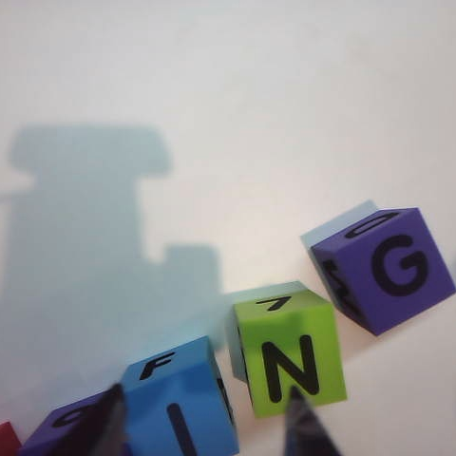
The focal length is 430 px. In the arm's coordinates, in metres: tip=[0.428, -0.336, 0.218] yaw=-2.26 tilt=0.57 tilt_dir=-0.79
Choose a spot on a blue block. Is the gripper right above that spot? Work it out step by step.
Blue block: pixel (179, 410)
Spot straight below the gripper: (213, 307)
Offset right in the picture ≈ -0.016 m
Offset up in the picture ≈ -0.045 m
Picture right, in the arm's axes = (cos(yaw), sin(yaw)) = (cos(-2.26), sin(-2.26)) = (-0.636, -0.772)
Picture up, in the arm's axes = (-sin(yaw), cos(yaw)) = (0.772, -0.636)
Move = offset right · picture right + offset up · picture up = -0.016 · (-0.636, -0.772) + (-0.045) · (0.772, -0.636) = (-0.025, 0.041) m
Target = tip + move = (0.428, -0.336) + (-0.025, 0.041) = (0.403, -0.295) m
Distance to move = √((-0.025)² + 0.041²) = 0.048 m
Lined up (within 0.02 m)? 0.048 ≥ 0.02, so no
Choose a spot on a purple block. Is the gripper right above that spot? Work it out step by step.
Purple block: pixel (384, 271)
Spot straight below the gripper: (213, 307)
Offset right in the picture ≈ 0.088 m
Offset up in the picture ≈ 0.026 m
Picture right, in the arm's axes = (cos(yaw), sin(yaw)) = (cos(-2.26), sin(-2.26)) = (-0.636, -0.772)
Picture up, in the arm's axes = (-sin(yaw), cos(yaw)) = (0.772, -0.636)
Move = offset right · picture right + offset up · picture up = 0.088 · (-0.636, -0.772) + 0.026 · (0.772, -0.636) = (-0.036, -0.084) m
Target = tip + move = (0.428, -0.336) + (-0.036, -0.084) = (0.392, -0.420) m
Distance to move = √((-0.036)² + (-0.084)²) = 0.091 m
Lined up (within 0.02 m)? 0.091 ≥ 0.02, so no
